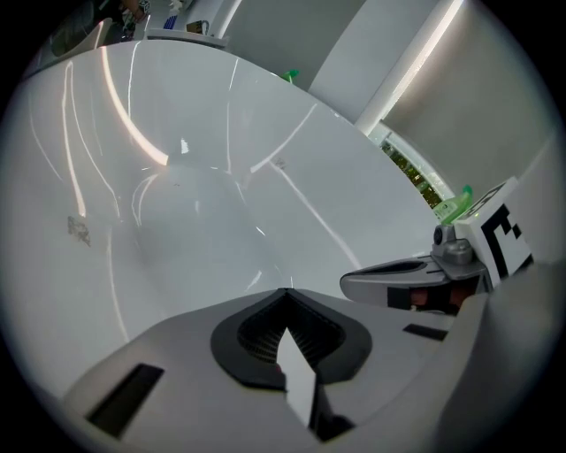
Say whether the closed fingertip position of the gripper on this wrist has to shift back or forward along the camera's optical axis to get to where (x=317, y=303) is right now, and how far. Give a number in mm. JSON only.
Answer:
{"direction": "back", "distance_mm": 30}

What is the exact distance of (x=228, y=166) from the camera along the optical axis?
0.507 meters

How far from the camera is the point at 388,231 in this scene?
0.250 meters

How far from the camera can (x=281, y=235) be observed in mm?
424

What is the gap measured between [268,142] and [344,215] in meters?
0.326

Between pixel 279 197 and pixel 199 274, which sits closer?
pixel 199 274

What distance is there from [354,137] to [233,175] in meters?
0.443

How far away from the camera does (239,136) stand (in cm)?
43.0

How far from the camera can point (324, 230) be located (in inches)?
13.61

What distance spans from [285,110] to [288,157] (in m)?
0.150

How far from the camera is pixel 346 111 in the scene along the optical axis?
282 mm

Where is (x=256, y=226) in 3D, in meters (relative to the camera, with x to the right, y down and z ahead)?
(-0.091, 0.003, 0.457)

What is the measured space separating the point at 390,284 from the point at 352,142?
30.4 cm

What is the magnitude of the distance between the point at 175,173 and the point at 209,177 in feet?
0.475

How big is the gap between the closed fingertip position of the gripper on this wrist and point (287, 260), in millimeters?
310

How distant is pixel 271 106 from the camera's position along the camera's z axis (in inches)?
13.44

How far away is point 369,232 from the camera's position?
0.278 metres

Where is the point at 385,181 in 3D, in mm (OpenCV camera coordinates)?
(218, -93, 238)

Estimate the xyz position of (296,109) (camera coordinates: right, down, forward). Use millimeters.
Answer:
(38, -331, 309)

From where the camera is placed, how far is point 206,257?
0.342m

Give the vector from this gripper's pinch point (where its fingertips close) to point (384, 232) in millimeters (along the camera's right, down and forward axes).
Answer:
(217, -38, 146)

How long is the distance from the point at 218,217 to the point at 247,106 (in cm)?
40.7

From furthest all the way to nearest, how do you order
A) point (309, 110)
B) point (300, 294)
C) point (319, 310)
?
point (309, 110) > point (300, 294) > point (319, 310)

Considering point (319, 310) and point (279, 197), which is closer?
point (319, 310)

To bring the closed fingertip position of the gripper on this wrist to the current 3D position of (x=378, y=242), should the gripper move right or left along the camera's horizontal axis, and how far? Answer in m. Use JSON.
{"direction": "right", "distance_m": 0.210}

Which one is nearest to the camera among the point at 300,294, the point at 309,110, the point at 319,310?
the point at 319,310
